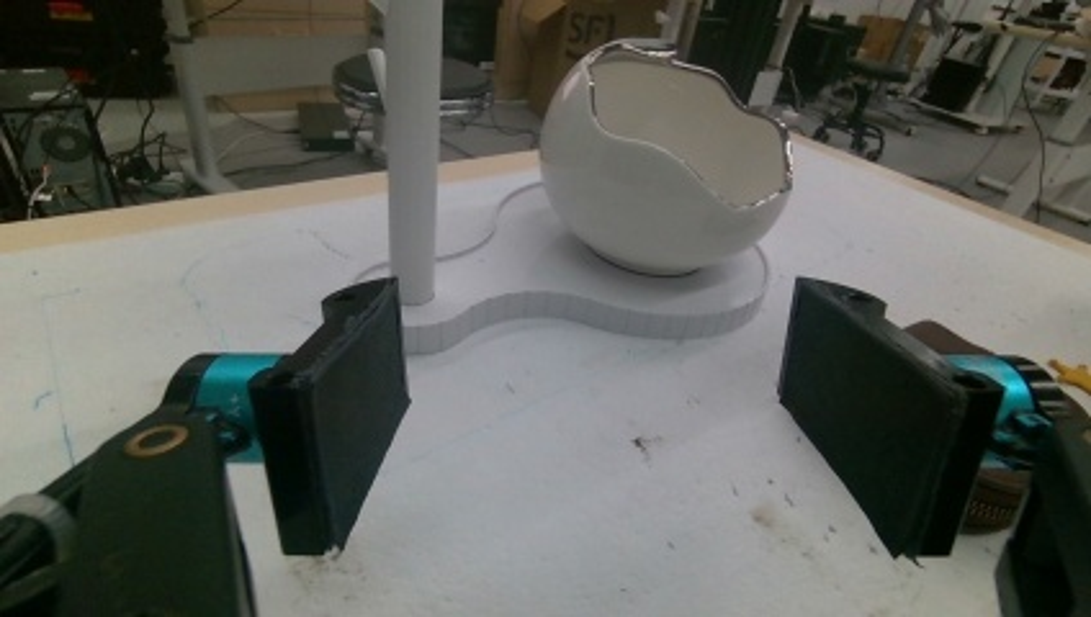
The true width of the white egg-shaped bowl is 0.124 m.
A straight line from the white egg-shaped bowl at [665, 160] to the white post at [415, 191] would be 0.108 m long.
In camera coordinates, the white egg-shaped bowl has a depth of 0.244 m.
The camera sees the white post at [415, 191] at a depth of 0.227 m.
